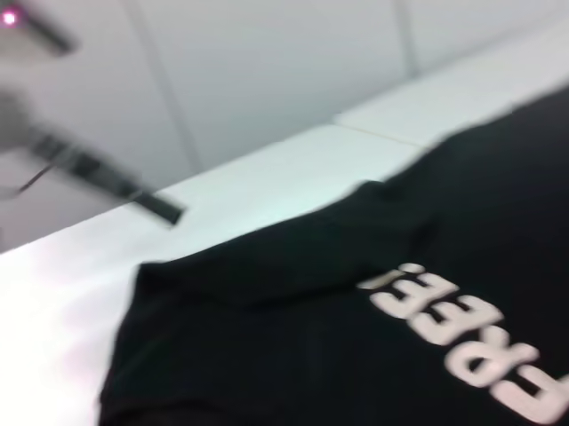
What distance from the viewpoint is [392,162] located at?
63.0cm

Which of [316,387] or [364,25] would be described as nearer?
[316,387]

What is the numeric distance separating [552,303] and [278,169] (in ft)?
1.336

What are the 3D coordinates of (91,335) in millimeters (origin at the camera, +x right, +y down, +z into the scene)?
(-170, 104, 465)

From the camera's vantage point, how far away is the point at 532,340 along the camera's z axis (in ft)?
1.108

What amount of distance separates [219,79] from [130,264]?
38.9 cm

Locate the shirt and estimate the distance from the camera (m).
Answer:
[311, 338], 0.388 m

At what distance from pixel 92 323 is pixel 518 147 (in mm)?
461

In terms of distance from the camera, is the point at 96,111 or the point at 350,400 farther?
the point at 96,111

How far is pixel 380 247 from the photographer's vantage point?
47.2cm

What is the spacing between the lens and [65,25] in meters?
0.759

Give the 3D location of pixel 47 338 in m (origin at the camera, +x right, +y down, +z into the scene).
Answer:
(-0.212, 0.109, 0.476)

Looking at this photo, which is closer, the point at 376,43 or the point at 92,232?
the point at 92,232

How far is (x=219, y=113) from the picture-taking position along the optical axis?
86.7 centimetres

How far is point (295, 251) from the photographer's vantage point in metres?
0.497

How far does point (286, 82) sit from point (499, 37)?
40.0 centimetres

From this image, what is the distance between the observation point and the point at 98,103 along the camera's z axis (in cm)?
81.1

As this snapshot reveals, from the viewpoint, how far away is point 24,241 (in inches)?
33.58
